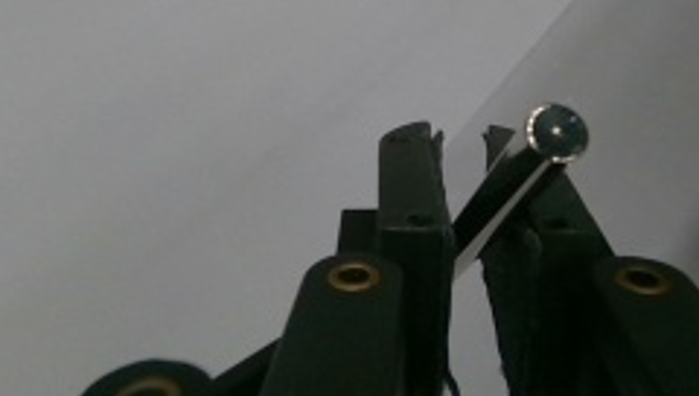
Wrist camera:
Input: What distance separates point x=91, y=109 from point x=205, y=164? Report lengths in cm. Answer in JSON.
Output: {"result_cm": 5.7}
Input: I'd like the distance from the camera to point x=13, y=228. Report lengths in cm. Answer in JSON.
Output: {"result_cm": 24.4}
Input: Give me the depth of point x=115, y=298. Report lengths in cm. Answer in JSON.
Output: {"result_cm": 22.9}
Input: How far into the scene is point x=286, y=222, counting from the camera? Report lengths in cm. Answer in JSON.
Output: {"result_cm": 23.7}
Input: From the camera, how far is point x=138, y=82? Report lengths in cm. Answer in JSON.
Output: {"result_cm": 27.0}
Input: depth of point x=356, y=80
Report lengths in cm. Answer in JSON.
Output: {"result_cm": 26.2}
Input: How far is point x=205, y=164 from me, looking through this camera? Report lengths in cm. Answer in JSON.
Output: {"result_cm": 25.0}
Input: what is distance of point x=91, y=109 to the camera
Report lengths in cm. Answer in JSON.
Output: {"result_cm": 26.5}
